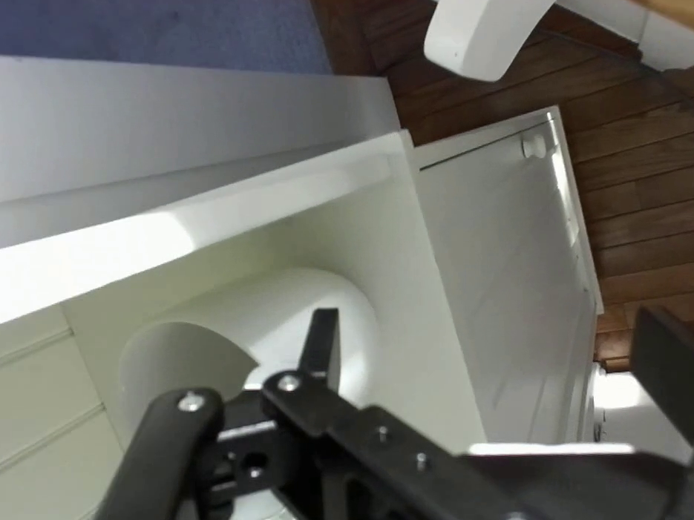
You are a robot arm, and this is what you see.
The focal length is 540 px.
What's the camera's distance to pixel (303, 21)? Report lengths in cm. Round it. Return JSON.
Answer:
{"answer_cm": 115}
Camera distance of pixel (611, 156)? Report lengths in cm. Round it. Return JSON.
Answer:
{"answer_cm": 99}
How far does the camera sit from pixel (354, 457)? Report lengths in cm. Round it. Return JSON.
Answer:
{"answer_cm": 9}
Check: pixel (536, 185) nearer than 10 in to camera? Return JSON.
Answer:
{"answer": false}
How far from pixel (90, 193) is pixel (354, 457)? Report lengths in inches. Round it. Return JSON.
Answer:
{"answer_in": 20}
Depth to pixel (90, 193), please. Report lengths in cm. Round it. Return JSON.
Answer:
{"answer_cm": 53}
